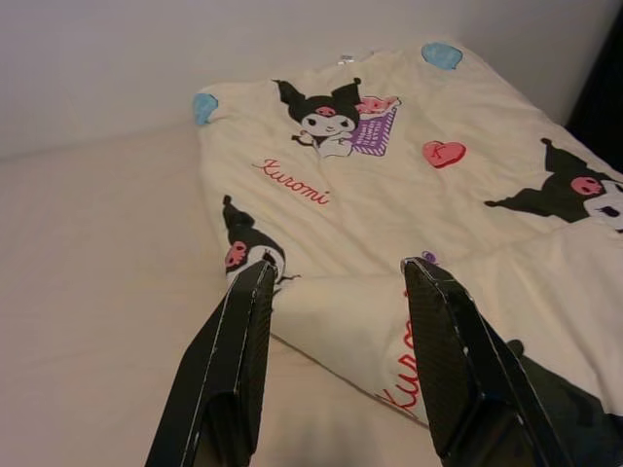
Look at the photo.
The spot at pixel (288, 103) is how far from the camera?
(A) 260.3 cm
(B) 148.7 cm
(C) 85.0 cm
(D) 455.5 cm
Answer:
(C)
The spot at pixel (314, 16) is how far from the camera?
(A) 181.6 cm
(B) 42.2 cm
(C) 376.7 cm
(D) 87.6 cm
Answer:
(D)
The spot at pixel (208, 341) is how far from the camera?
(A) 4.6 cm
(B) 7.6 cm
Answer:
(B)
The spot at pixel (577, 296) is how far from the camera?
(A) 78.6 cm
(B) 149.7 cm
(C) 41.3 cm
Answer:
(C)
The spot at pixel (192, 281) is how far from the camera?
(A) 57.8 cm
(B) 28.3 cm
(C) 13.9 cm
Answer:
(A)
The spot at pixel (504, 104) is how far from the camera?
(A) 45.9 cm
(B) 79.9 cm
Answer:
(B)
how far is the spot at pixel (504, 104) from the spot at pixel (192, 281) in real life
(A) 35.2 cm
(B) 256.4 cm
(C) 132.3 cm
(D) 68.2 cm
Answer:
(D)
